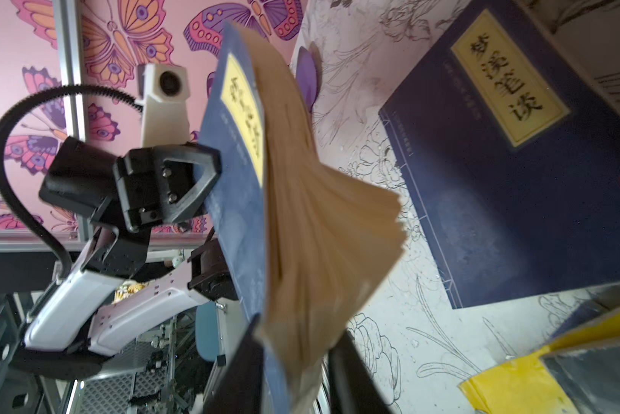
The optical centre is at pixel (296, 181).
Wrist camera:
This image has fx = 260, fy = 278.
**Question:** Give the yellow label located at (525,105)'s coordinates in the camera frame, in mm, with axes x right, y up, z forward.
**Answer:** 143, 42, 157

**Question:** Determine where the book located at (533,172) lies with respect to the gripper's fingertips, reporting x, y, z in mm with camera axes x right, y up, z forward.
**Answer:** 143, 55, 57

